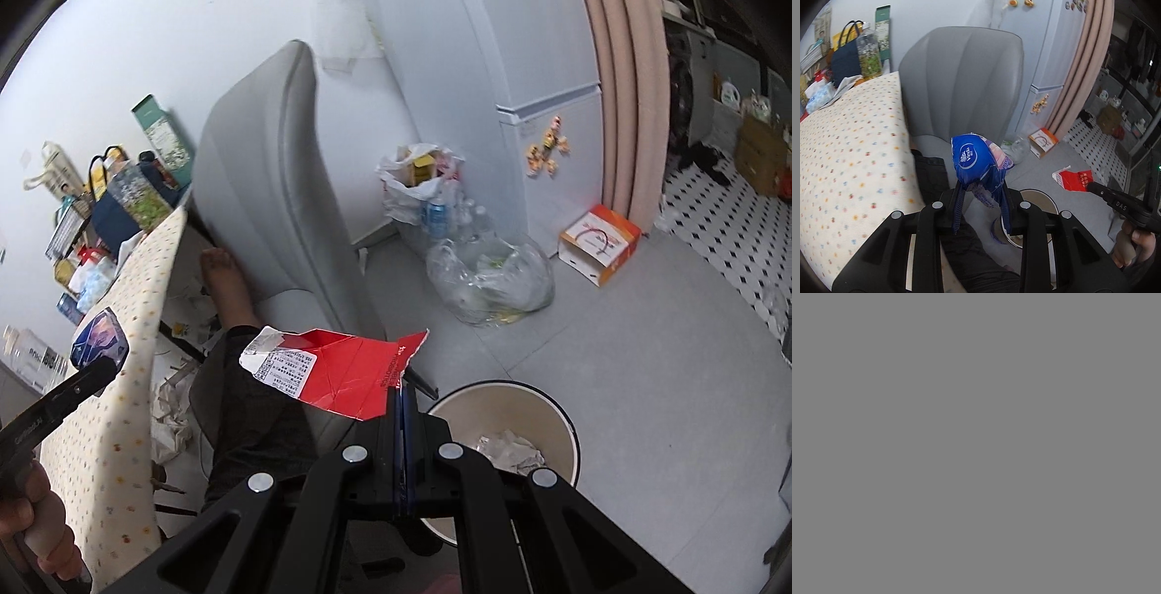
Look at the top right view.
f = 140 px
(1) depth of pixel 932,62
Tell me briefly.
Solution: Pixel 932,62 has a depth from the camera of 423 millimeters.
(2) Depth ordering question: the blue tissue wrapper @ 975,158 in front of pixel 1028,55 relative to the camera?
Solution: Yes
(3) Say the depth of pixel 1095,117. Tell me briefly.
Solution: From the lens, pixel 1095,117 is about 1945 millimeters away.
